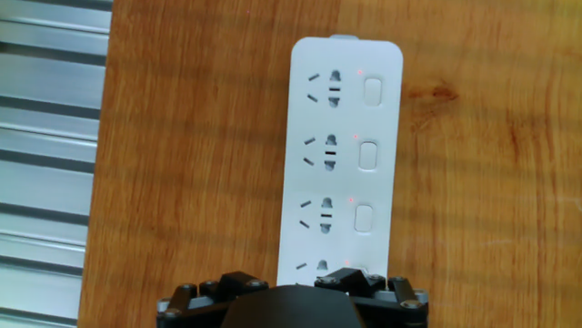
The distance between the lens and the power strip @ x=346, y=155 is 27.3 cm.
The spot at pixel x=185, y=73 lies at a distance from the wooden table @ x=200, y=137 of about 4.8 cm.
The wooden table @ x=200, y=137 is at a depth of 30.3 cm.
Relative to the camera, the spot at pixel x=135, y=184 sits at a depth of 30.6 cm.
